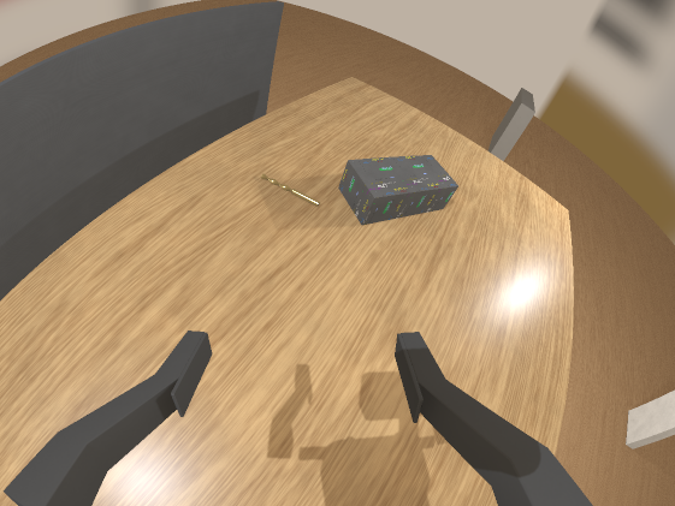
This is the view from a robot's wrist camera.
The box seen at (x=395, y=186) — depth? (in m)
Roughly 0.38 m
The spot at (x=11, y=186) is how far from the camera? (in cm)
Roughly 32 cm
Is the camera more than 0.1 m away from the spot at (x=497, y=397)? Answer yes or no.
Yes
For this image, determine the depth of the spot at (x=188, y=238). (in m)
Roughly 0.32 m
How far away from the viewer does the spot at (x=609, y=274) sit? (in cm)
Roughly 185 cm
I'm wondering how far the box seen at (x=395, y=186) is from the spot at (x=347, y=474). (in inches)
Roughly 12 in
